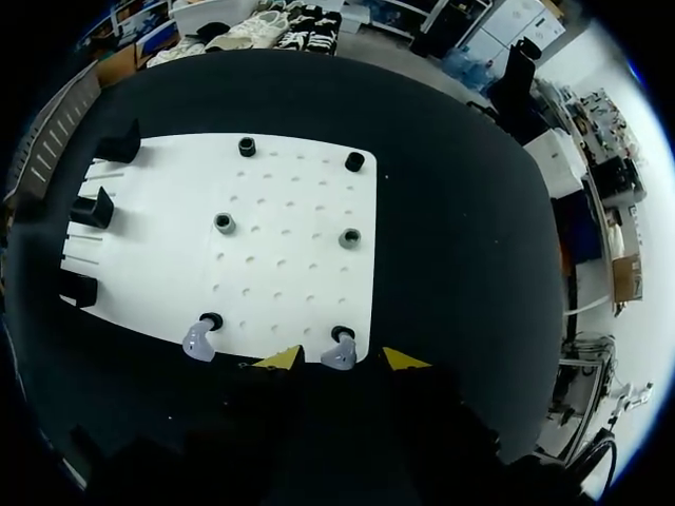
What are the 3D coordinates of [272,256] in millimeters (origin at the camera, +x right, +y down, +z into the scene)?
(-43, -5, 133)

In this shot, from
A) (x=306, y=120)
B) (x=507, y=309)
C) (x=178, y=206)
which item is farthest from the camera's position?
(x=507, y=309)

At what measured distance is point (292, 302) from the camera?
5.19 inches

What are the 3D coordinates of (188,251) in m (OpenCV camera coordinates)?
(-0.100, -0.009, 0.119)

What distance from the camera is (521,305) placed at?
19.8cm

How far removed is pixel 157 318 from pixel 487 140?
0.422 m

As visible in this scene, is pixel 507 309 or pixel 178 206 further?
pixel 507 309

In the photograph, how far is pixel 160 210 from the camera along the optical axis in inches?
4.59

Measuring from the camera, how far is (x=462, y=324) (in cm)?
17.0

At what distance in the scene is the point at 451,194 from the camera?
0.191 metres

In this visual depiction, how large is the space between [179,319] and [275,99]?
0.670 ft

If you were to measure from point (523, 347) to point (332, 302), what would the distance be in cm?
24.8

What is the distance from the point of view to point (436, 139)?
0.202 metres

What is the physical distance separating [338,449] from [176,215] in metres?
0.208

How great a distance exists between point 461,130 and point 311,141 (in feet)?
0.686

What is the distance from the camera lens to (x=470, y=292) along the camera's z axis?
0.581 feet

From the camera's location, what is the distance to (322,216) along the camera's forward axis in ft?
0.477

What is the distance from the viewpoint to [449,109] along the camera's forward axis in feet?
0.746

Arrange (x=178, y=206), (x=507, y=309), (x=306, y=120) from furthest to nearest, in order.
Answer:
1. (x=507, y=309)
2. (x=306, y=120)
3. (x=178, y=206)

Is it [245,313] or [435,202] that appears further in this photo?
[435,202]

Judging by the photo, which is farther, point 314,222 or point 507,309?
point 507,309

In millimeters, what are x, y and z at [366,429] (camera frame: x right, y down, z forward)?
(18, 126, 135)

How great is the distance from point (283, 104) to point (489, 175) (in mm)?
249
